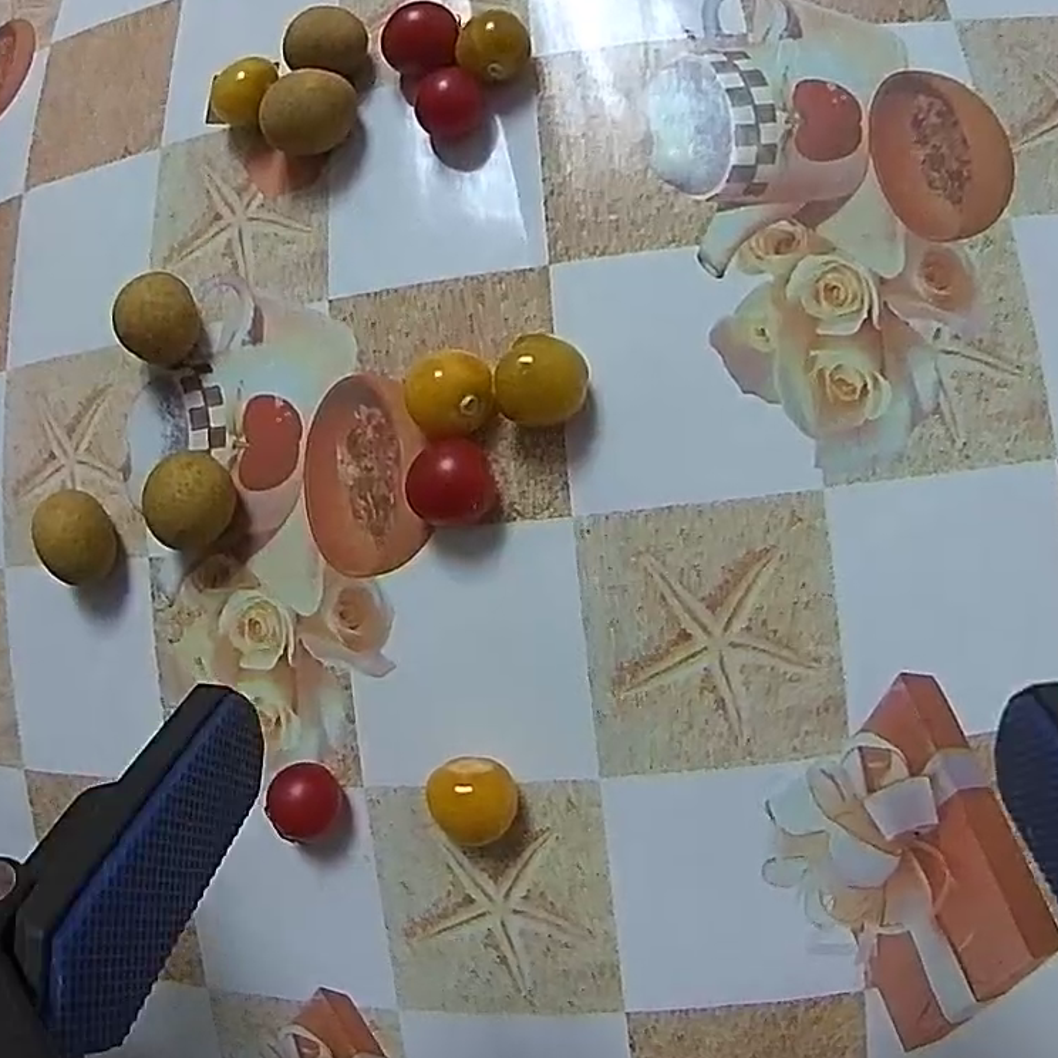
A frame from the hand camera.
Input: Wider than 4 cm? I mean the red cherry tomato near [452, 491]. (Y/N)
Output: N
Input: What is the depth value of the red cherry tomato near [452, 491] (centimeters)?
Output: 20.2 cm
